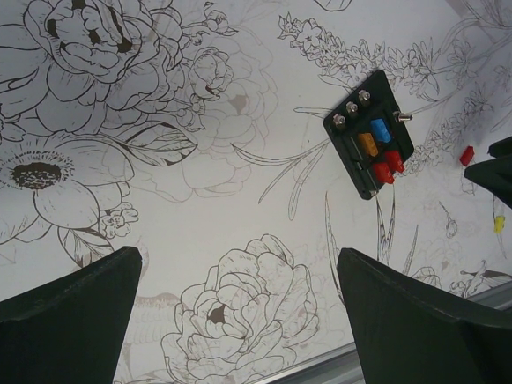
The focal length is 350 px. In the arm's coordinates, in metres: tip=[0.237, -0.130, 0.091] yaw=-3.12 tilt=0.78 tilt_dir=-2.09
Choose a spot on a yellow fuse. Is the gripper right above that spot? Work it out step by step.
Yellow fuse: at (365, 138)
Spot straight below the gripper: (170, 213)
Error right in the image ~ 0.139 m
Error up in the image ~ 0.047 m
Image right, in the arm's axes = (cos(yaw), sin(yaw)) = (cos(-3.12), sin(-3.12)) = (-1.000, -0.022)
Image up, in the arm's axes = (-sin(yaw), cos(yaw)) = (0.022, -1.000)
Move = error right * image right + error up * image up = 0.139 * (-1.000, -0.022) + 0.047 * (0.022, -1.000) = (-0.138, -0.050) m
Target = tip + move = (0.237, -0.130) + (-0.138, -0.050) = (0.099, -0.180) m
Length of the move = sqrt((-0.138)**2 + (-0.050)**2) = 0.147 m
Lined up (within 0.02 m)? 0.147 >= 0.02, so no
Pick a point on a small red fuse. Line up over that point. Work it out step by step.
Small red fuse: at (468, 153)
Spot straight below the gripper: (170, 213)
Error right in the image ~ 0.317 m
Error up in the image ~ 0.030 m
Image right, in the arm's axes = (cos(yaw), sin(yaw)) = (cos(-3.12), sin(-3.12)) = (-1.000, -0.022)
Image up, in the arm's axes = (-sin(yaw), cos(yaw)) = (0.022, -1.000)
Move = error right * image right + error up * image up = 0.317 * (-1.000, -0.022) + 0.030 * (0.022, -1.000) = (-0.316, -0.037) m
Target = tip + move = (0.237, -0.130) + (-0.316, -0.037) = (-0.079, -0.167) m
Length of the move = sqrt((-0.316)**2 + (-0.037)**2) = 0.318 m
Lined up already (within 0.02 m)? 0.318 >= 0.02, so no
